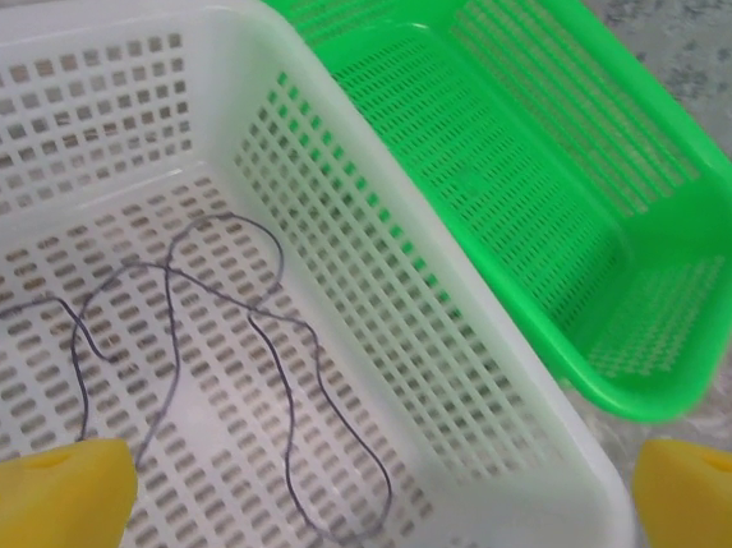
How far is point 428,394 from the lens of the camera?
0.929 ft

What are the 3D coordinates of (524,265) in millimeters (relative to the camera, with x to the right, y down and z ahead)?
(127, -7, 398)

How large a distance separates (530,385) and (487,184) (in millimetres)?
221

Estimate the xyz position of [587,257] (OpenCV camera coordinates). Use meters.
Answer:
(0.190, -0.014, 0.427)

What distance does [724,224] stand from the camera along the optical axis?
1.260 ft

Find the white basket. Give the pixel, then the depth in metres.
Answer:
(382, 291), 0.279 metres

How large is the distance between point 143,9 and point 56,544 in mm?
244

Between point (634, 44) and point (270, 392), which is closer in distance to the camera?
point (270, 392)

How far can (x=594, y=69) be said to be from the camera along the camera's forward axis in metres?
0.406

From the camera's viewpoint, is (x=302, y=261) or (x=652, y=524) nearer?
(x=652, y=524)

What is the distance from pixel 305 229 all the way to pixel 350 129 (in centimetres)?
7.1

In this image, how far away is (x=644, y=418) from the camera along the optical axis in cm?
26.8

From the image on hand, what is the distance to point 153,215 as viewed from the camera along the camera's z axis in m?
0.305

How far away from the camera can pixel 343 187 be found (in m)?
0.272

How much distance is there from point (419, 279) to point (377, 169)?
0.060 meters

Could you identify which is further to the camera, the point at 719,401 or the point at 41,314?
the point at 719,401

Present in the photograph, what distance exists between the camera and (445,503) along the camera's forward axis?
297 millimetres

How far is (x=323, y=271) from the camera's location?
0.305 metres
